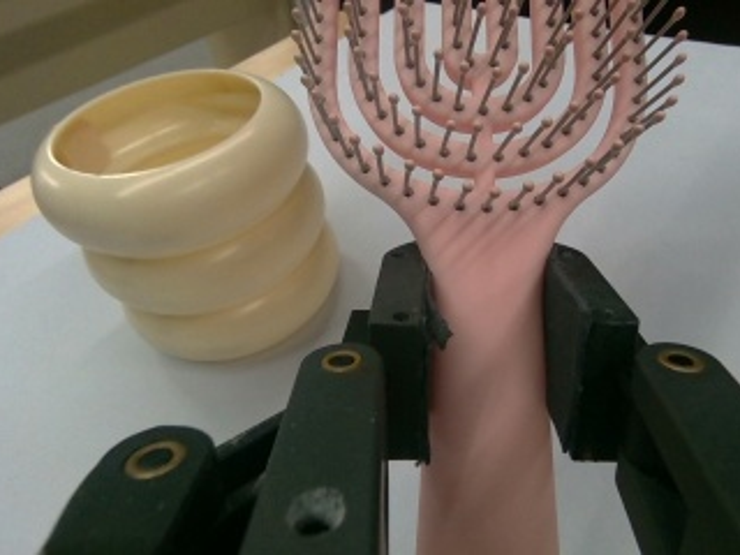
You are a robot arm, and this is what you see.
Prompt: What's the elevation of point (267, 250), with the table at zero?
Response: 2.3 inches.

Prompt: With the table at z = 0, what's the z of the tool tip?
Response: 4.3 inches.

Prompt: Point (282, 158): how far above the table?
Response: 3.4 inches.

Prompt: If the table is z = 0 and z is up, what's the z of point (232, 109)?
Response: 3.4 inches.

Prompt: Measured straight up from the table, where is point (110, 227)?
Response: 3.4 inches.

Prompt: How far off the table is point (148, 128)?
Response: 3.2 inches.

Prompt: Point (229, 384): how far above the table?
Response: 0.0 inches.

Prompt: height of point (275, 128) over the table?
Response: 3.7 inches.

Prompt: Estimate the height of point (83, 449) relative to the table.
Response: 0.0 inches.

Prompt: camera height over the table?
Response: 7.6 inches.

